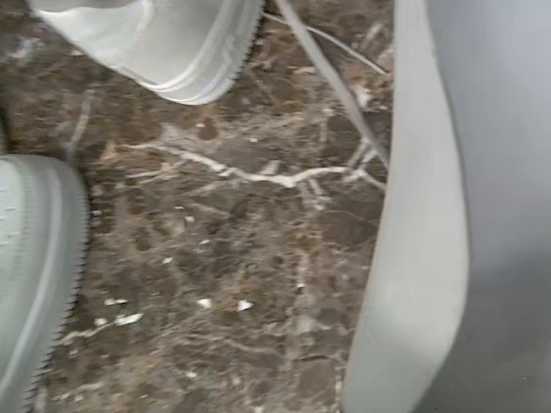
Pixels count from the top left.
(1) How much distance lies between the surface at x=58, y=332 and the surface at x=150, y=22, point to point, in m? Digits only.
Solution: 0.205
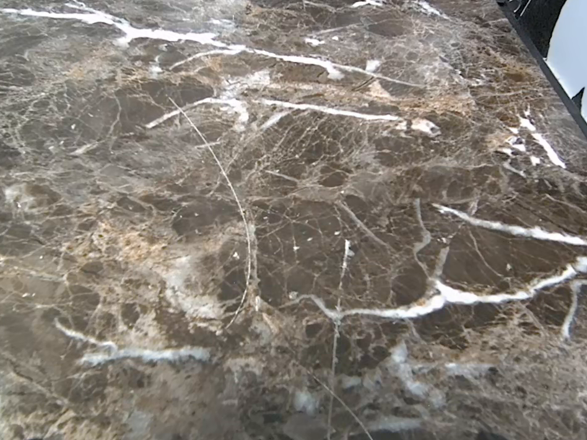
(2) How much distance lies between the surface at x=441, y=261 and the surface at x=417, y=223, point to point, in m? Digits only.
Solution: 0.021
